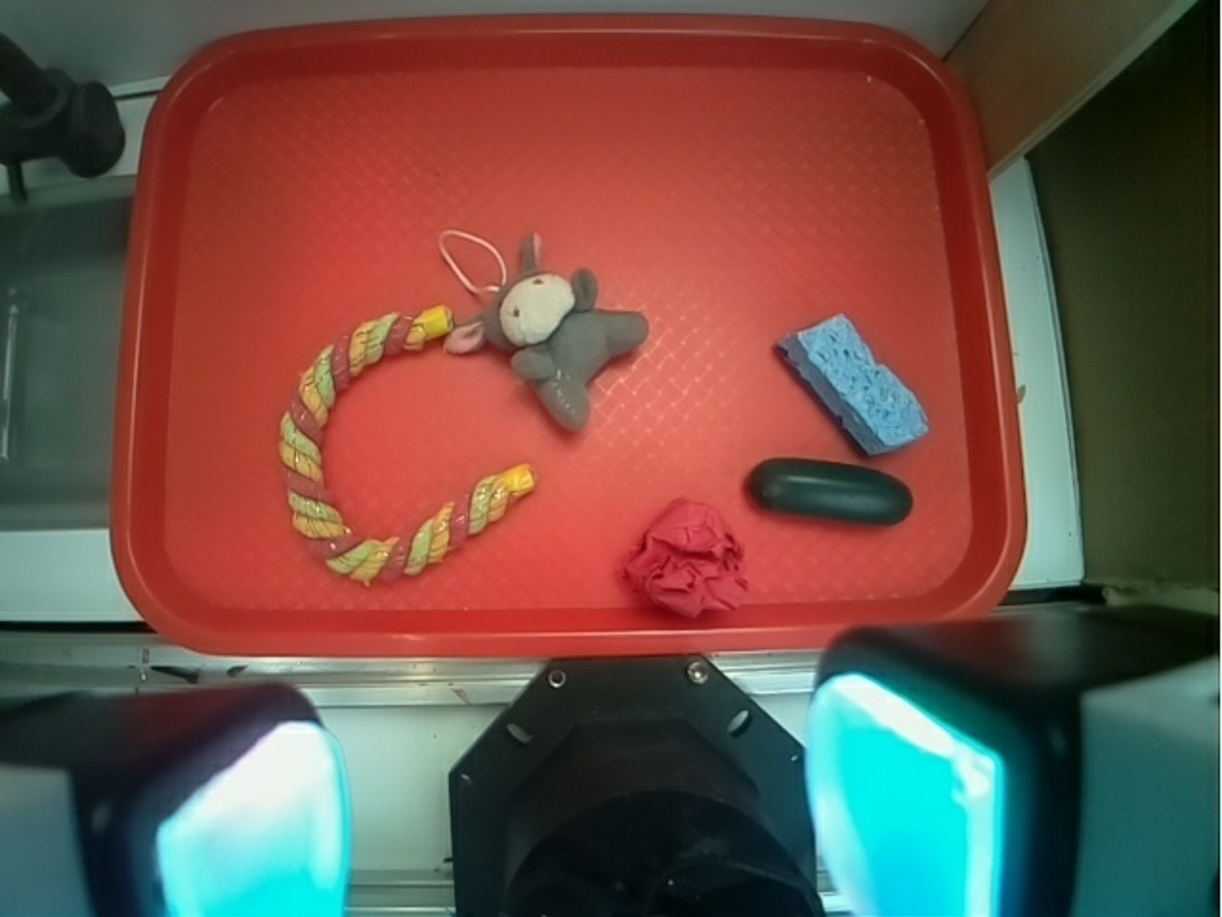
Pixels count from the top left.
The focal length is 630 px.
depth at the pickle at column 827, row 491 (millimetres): 280
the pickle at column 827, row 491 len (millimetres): 76
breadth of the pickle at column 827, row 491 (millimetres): 27
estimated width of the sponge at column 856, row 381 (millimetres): 32
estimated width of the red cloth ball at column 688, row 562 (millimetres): 47
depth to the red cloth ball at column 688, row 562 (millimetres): 259
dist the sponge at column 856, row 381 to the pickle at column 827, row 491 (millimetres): 54
